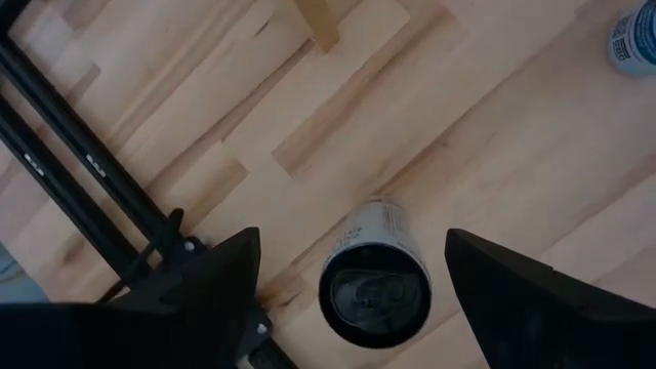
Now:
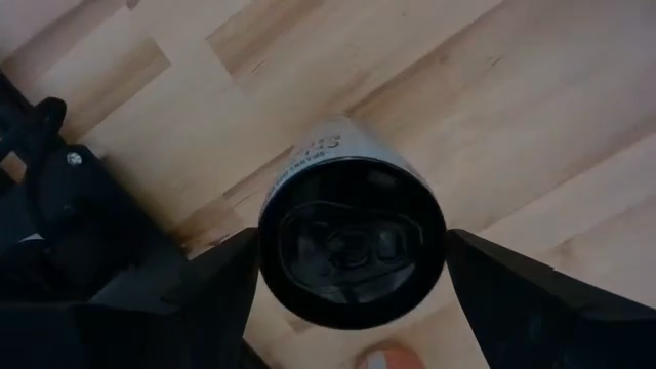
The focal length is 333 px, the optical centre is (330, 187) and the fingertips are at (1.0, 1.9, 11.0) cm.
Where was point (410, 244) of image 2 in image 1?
[411, 290]
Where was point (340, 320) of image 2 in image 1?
[375, 343]
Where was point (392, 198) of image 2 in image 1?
[397, 264]
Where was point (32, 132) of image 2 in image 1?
[166, 234]
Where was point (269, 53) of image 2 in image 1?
[315, 158]
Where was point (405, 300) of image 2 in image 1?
[411, 325]
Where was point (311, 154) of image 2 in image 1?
[342, 242]
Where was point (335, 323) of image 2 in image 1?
[372, 345]
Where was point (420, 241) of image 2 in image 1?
[416, 288]
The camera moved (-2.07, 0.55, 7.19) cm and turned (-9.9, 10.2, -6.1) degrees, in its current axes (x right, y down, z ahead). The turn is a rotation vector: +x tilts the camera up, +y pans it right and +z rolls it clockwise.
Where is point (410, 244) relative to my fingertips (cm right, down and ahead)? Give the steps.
In image 1: (411, 290)
Lens distortion: small
With the camera's turn undone = (411, 290) rotated by (9.9, -10.2, 6.1) degrees = (341, 232)
Shift in x = 341 - 410 = -69 px
Pixels from centre = 341 - 330 = 11 px
Depth = (focal length · move right - pixels from centre · move ahead) / shift = (333 · (-2.07) - 11 · 7.19) / (-69) = (-689.31 - 79.09) / (-69) = -768.4 / (-69) = 11.1 cm
Right of the camera = (x - centre x) · depth / focal length = (410 - 330) · 11.1 / 333 = 2.7 cm
Down from the camera = (y - centre y) · depth / focal length = (244 - 187) · 11.1 / 333 = 1.9 cm
From the fingertips = (right, down, depth) - fingertips = (2.7, 1.9, 11.1) - (1.0, 1.9, 11.0) = (1.7, 0.0, 0.1) cm
Is that point where the fingertips would close? yes
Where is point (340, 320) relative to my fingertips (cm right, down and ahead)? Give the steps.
In image 1: (375, 343)
Lens distortion: small
With the camera's turn undone = (375, 343) rotated by (9.9, -10.2, 6.1) degrees = (302, 278)
Shift in y = 278 - 320 = -42 px
Pixels from centre = 278 - 187 = 91 px
Depth = (focal length · move down - pixels from centre · move ahead) / shift = (333 · 0.55 - 91 · 7.19) / (-42) = (183.15 - 654.29) / (-42) = -471.14 / (-42) = 11.2 cm
Right of the camera = (x - centre x) · depth / focal length = (340 - 330) · 11.2 / 333 = 0.3 cm
Down from the camera = (y - centre y) · depth / focal length = (320 - 187) · 11.2 / 333 = 4.5 cm
From the fingertips = (right, down, depth) - fingertips = (0.3, 4.5, 11.2) - (1.0, 1.9, 11.0) = (-0.7, 2.6, 0.2) cm
Is that point where the fingertips would close? no
